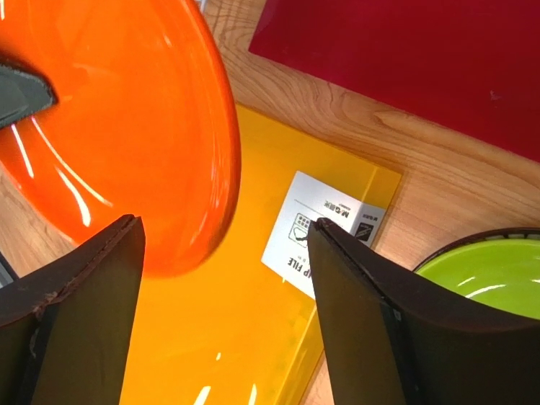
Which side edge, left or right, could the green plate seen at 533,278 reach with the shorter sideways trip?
right
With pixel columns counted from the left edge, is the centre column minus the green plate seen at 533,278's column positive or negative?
negative
